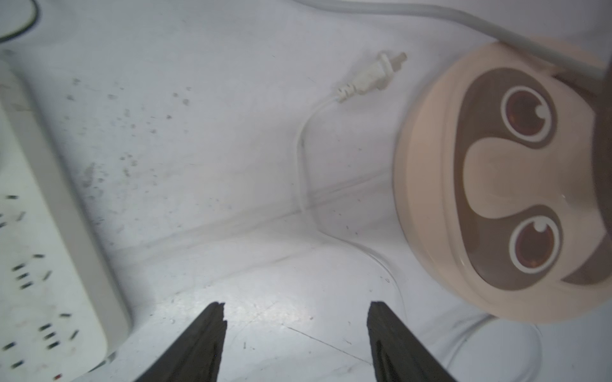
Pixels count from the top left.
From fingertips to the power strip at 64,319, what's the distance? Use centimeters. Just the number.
17.0
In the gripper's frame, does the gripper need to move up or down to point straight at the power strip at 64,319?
down
